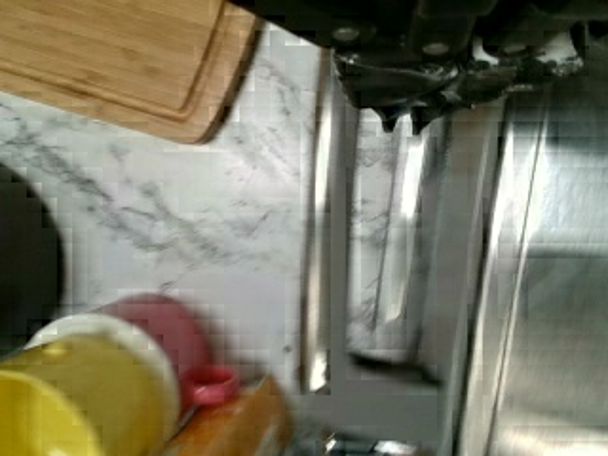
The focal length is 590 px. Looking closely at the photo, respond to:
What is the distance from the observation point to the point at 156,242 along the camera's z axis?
0.45 m

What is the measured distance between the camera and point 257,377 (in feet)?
1.50

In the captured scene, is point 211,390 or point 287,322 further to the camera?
point 287,322

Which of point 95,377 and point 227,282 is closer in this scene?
point 95,377

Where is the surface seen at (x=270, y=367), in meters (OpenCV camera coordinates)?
(-0.026, 0.108, 0.453)

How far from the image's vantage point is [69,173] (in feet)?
1.49

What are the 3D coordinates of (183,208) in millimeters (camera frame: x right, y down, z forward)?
(-91, -15, 444)

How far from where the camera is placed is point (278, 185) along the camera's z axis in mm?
430

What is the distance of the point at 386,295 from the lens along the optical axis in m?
0.41

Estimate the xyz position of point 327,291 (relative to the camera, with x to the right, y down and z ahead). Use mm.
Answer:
(9, 23, 212)

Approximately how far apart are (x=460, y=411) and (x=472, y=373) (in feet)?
0.05

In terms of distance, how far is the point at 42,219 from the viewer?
453mm

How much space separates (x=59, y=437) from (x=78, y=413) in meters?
0.10

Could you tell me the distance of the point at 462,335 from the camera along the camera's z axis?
0.735 ft

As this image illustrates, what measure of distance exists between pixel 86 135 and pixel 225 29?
0.455ft

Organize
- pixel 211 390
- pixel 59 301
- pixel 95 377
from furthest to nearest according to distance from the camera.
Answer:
pixel 59 301 > pixel 211 390 > pixel 95 377

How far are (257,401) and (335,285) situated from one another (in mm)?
228

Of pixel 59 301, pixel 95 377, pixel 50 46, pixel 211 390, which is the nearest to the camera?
pixel 95 377

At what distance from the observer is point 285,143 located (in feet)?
1.39

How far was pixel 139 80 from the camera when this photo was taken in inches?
16.37

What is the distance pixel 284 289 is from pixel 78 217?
0.17 meters

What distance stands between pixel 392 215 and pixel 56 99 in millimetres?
258

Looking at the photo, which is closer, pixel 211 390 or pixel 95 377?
pixel 95 377
